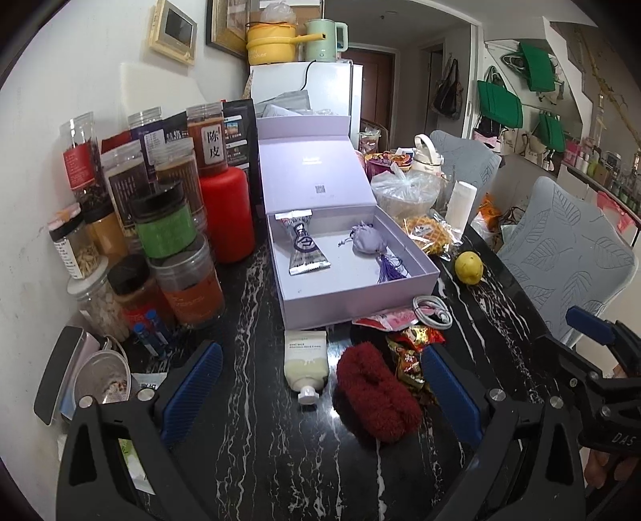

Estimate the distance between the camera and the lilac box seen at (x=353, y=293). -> 29.5 cm
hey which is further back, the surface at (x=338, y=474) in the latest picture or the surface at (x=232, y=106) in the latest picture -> The surface at (x=232, y=106) in the latest picture
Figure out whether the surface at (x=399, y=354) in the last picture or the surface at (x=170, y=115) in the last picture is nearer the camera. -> The surface at (x=399, y=354) in the last picture
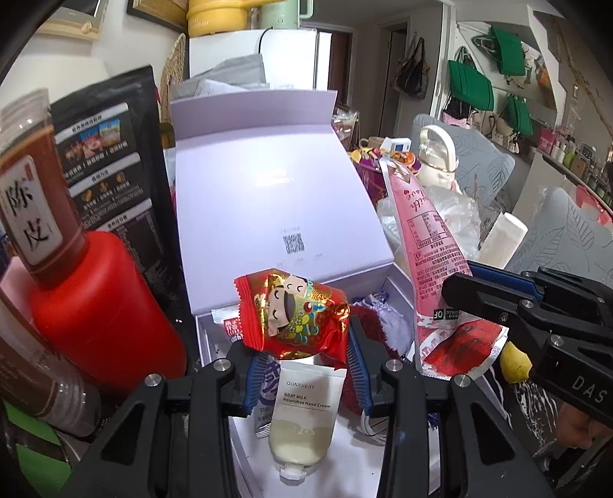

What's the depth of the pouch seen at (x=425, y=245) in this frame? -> 12.1 cm
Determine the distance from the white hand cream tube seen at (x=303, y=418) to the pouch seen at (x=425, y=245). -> 15.0 cm
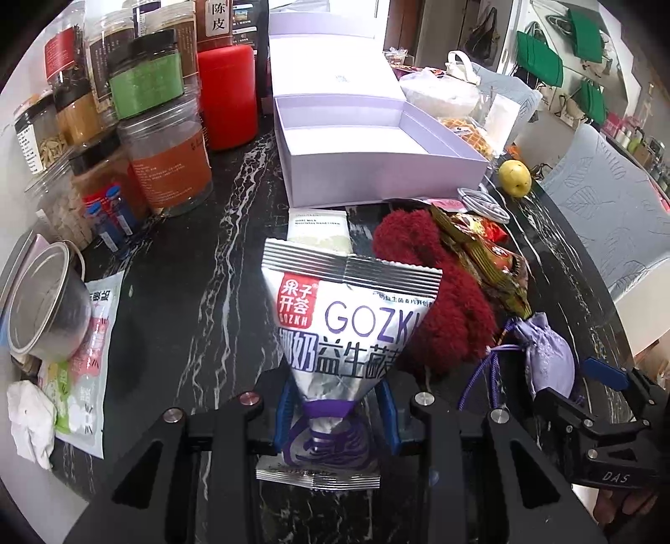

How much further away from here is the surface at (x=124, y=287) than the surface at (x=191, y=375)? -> 3.0 cm
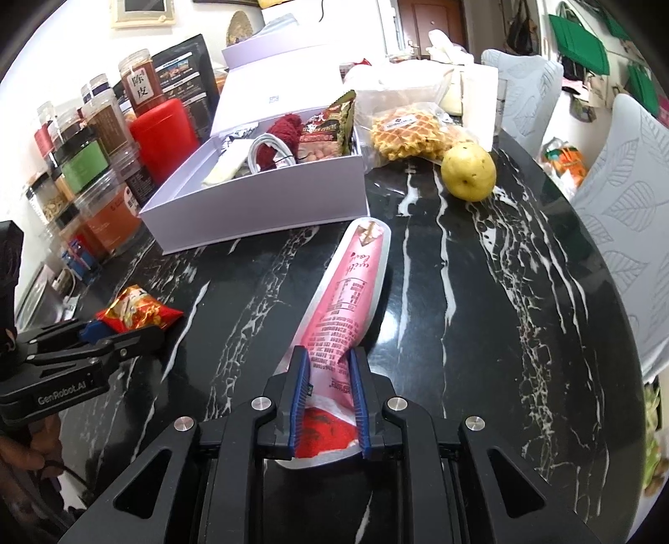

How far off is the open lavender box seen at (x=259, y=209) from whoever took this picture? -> 20.7 cm
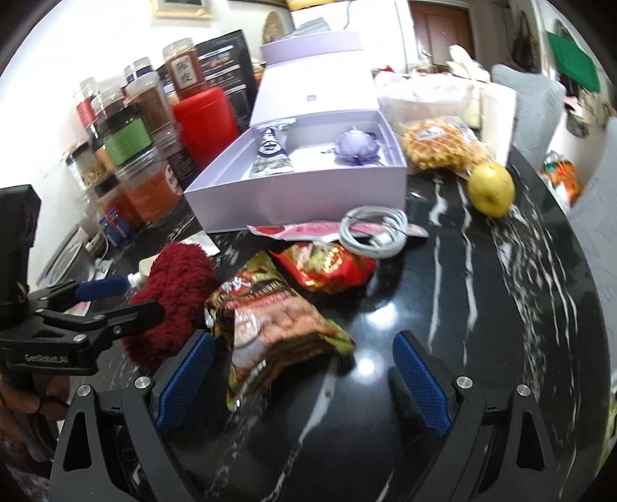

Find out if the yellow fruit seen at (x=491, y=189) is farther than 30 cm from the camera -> No
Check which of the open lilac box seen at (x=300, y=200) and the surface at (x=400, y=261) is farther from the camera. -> The open lilac box seen at (x=300, y=200)
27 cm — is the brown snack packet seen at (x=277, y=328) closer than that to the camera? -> Yes
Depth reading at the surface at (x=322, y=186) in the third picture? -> 21.8 cm
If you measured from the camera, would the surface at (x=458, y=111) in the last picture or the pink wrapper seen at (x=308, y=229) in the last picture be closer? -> The pink wrapper seen at (x=308, y=229) in the last picture
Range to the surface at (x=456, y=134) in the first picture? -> 169.2 cm
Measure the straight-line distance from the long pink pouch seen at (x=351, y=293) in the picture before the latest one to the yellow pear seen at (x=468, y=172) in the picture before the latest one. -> 14.9 cm
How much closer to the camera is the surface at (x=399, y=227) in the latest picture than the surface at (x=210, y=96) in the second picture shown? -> 4.9 cm
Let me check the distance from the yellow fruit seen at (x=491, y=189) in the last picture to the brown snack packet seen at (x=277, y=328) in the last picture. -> 21.5 cm
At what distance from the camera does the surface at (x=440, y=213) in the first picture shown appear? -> 58.1 cm
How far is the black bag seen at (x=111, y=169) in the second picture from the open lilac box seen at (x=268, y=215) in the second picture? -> 16.9 cm
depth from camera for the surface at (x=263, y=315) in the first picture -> 33.1 cm
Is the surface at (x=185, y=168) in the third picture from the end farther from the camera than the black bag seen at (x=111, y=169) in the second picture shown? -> Yes
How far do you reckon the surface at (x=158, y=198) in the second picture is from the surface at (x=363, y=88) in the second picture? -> 346.2 cm
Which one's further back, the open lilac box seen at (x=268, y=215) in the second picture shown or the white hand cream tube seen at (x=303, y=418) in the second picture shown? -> The open lilac box
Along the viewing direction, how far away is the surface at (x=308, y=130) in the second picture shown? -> 29.5 cm
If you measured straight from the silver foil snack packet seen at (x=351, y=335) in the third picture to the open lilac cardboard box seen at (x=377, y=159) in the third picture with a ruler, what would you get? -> 18.1 cm
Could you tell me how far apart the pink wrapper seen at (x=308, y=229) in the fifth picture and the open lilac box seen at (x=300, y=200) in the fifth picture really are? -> 4.0 cm
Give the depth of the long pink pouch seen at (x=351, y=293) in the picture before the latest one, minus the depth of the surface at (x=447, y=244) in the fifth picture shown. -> -4.8 cm
